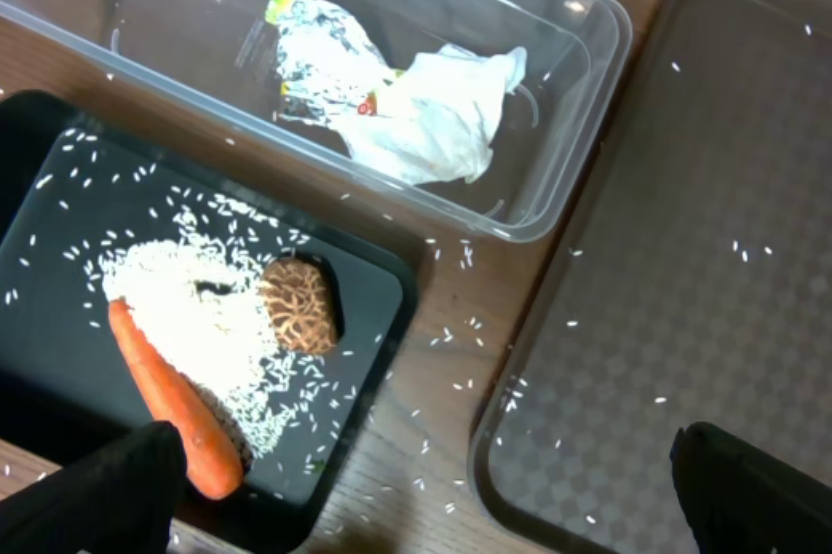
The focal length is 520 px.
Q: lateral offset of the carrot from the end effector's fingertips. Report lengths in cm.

left: 15.5 cm

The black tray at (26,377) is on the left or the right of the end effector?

left

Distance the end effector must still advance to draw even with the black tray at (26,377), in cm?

19.2 cm

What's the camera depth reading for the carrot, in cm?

31.1 cm

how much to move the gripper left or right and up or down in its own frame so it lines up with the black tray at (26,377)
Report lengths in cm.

left: 26.1 cm and down: 13.6 cm

